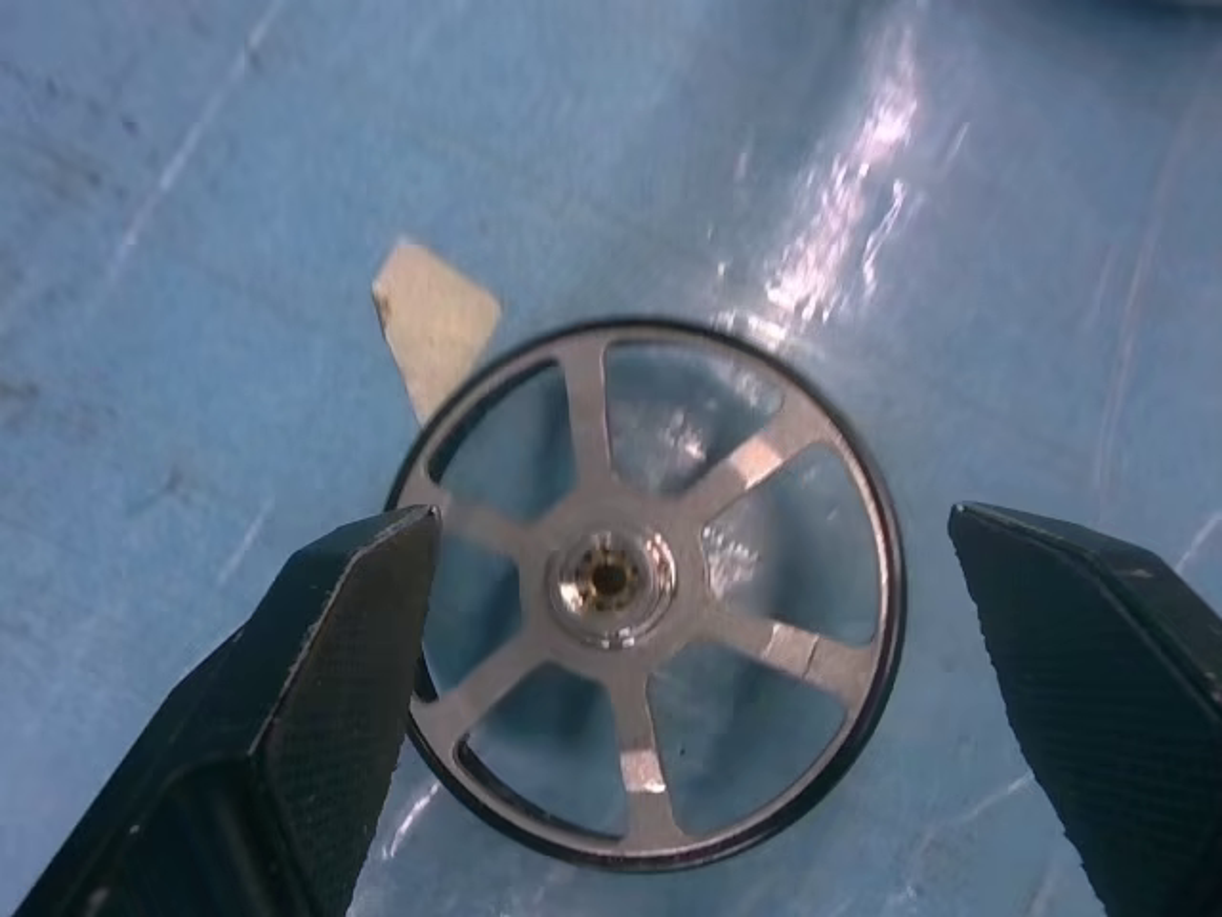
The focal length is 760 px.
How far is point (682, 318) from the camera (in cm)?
14.7
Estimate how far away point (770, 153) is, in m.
0.152
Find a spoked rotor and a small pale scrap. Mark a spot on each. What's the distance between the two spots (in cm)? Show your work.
Spoked rotor: at (646, 585), depth ≈ 13.1 cm
Small pale scrap: at (438, 319), depth ≈ 14.7 cm
Difference across the image ≈ 6.3 cm
Depth difference = 14.7 - 13.1 = 1.6 cm
Straight-line distance = √(difference across the image² + depth difference²) = √(6.3² + 1.6²) = 6.5 cm
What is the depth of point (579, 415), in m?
0.136
